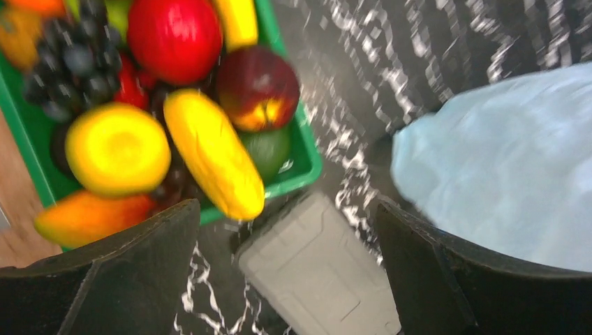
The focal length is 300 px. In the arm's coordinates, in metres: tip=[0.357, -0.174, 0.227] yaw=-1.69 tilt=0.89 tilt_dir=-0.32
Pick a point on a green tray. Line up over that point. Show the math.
Green tray: pixel (31, 125)
Where the gripper would land: (255, 189)
Gap right in the picture ~ -0.186 m
Gap up in the picture ~ 0.053 m
Picture right, in the arm's axes = (cos(yaw), sin(yaw)) = (cos(-1.69), sin(-1.69)) = (-0.119, -0.993)
Picture up, in the arm's axes = (-sin(yaw), cos(yaw)) = (0.993, -0.119)
Move = gap right * picture right + gap up * picture up = -0.186 * (-0.119, -0.993) + 0.053 * (0.993, -0.119) = (0.075, 0.178) m
New position = tip + move = (0.357, -0.174) + (0.075, 0.178) = (0.432, 0.004) m
Distance to move = sqrt(0.075**2 + 0.178**2) = 0.193 m
Lined up to begin with (within 0.02 m)? 0.193 >= 0.02, so no
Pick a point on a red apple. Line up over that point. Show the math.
Red apple: pixel (257, 86)
Where the gripper would land: (255, 189)
Gap right in the picture ~ -0.001 m
Gap up in the picture ~ 0.081 m
Picture right, in the arm's axes = (cos(yaw), sin(yaw)) = (cos(-1.69), sin(-1.69)) = (-0.119, -0.993)
Picture up, in the arm's axes = (-sin(yaw), cos(yaw)) = (0.993, -0.119)
Move = gap right * picture right + gap up * picture up = -0.001 * (-0.119, -0.993) + 0.081 * (0.993, -0.119) = (0.081, -0.009) m
New position = tip + move = (0.357, -0.174) + (0.081, -0.009) = (0.438, -0.183) m
Distance to move = sqrt(0.081**2 + (-0.009)**2) = 0.081 m
Lined up to begin with (within 0.02 m)? 0.081 >= 0.02, so no
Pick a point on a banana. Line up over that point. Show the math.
Banana: pixel (237, 13)
Where the gripper would land: (255, 189)
Gap right in the picture ~ -0.014 m
Gap up in the picture ~ 0.156 m
Picture right, in the arm's axes = (cos(yaw), sin(yaw)) = (cos(-1.69), sin(-1.69)) = (-0.119, -0.993)
Picture up, in the arm's axes = (-sin(yaw), cos(yaw)) = (0.993, -0.119)
Move = gap right * picture right + gap up * picture up = -0.014 * (-0.119, -0.993) + 0.156 * (0.993, -0.119) = (0.157, -0.005) m
New position = tip + move = (0.357, -0.174) + (0.157, -0.005) = (0.514, -0.179) m
Distance to move = sqrt(0.157**2 + (-0.005)**2) = 0.157 m
Lined up to begin with (within 0.02 m)? 0.157 >= 0.02, so no
